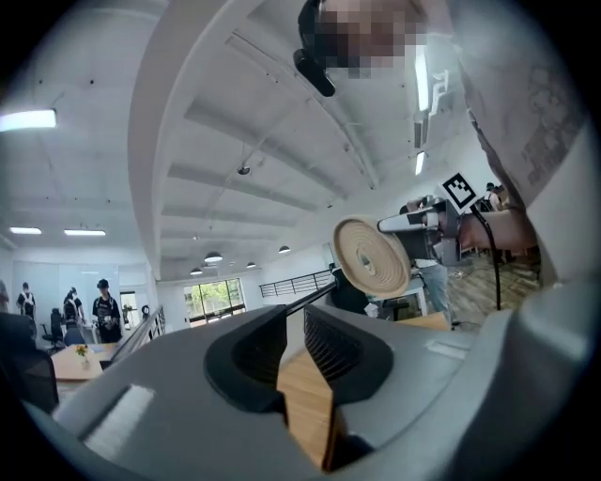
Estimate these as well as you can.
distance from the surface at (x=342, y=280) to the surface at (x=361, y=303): 30.1 cm.
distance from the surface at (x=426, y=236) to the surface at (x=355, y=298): 116.3 cm.
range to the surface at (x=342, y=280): 124.0 cm.
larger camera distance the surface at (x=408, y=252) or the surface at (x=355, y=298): The surface at (x=355, y=298).
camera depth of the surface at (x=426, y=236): 22.7 cm.
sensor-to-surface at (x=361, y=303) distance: 119.9 cm.
